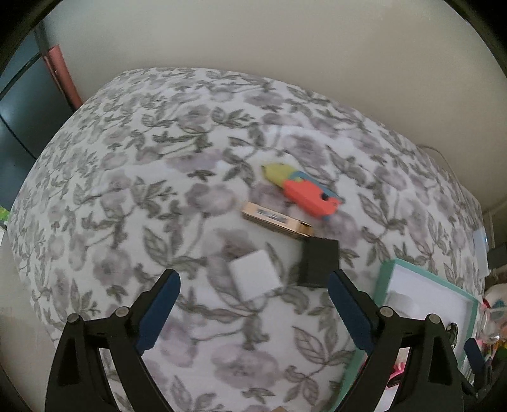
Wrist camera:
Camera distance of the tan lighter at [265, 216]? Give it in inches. 8.4
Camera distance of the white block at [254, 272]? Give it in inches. 7.2
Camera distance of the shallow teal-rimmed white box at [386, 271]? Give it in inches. 7.5
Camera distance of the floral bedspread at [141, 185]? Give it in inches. 9.6
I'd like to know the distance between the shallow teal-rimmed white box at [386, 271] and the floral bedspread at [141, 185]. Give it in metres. 0.343
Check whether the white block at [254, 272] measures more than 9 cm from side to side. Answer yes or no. no
